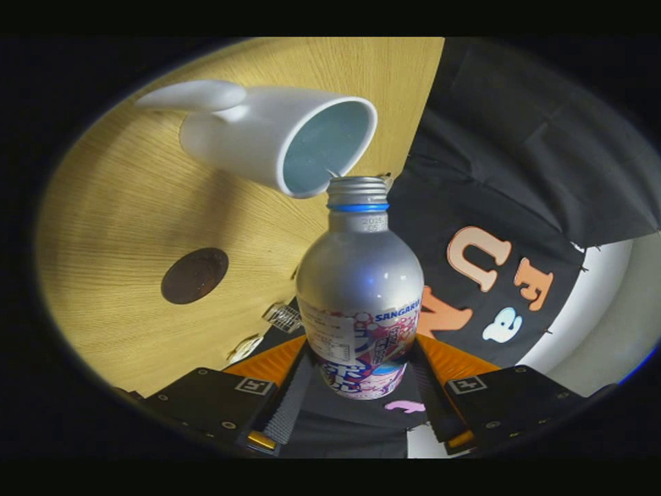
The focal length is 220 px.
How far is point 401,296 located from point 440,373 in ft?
0.165

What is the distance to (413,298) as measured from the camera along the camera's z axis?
0.098 meters

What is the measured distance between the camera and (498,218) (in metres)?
0.714

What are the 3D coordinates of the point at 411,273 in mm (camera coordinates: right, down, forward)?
(37, 14, 98)

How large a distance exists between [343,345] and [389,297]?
3.9 cm

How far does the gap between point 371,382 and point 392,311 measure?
2.71 inches

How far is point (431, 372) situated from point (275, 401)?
75mm

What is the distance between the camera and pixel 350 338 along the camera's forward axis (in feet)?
0.326

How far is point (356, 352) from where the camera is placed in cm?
10.3

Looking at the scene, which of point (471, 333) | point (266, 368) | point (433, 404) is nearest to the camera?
point (433, 404)

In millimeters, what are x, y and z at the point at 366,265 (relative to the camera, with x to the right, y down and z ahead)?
(15, 9, 93)

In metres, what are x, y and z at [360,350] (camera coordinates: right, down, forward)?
(0.014, 0.060, 0.102)

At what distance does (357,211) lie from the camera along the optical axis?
97 millimetres

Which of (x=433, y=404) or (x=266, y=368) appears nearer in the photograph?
(x=433, y=404)

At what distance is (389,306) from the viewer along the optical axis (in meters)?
0.092

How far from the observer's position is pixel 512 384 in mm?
47

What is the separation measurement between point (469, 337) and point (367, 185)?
94.9 centimetres

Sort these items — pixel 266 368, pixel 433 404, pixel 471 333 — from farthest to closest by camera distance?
1. pixel 471 333
2. pixel 266 368
3. pixel 433 404

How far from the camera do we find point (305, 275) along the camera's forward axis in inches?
4.14

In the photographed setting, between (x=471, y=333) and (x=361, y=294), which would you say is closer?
(x=361, y=294)

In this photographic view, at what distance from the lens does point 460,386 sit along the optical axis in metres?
0.060

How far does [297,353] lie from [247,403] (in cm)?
6.0

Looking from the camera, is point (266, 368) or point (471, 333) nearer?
point (266, 368)
